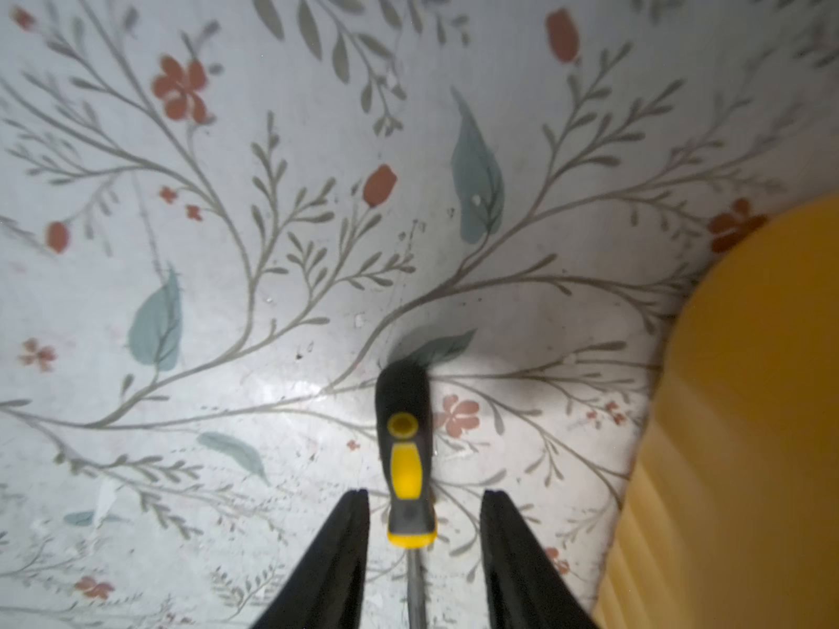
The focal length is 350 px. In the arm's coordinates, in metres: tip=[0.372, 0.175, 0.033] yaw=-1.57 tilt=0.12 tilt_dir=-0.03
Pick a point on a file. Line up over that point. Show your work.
File: at (404, 468)
Going straight down, the gripper lands at: (431, 481)
Error right in the picture: about -0.008 m
Error up in the picture: about 0.005 m
Picture right, in the arm's axes = (cos(yaw), sin(yaw)) = (cos(-1.57), sin(-1.57)) = (0.001, -1.000)
Picture up, in the arm's axes = (-sin(yaw), cos(yaw)) = (1.000, 0.001)
Move = error right * picture right + error up * picture up = -0.008 * (0.001, -1.000) + 0.005 * (1.000, 0.001) = (0.005, 0.008) m
Goal = tip + move = (0.372, 0.175) + (0.005, 0.008) = (0.377, 0.183) m
Length of the move = sqrt(0.005^2 + 0.008^2) = 0.009 m
Lined up before the move (within 0.02 m)? 0.009 < 0.02, so yes
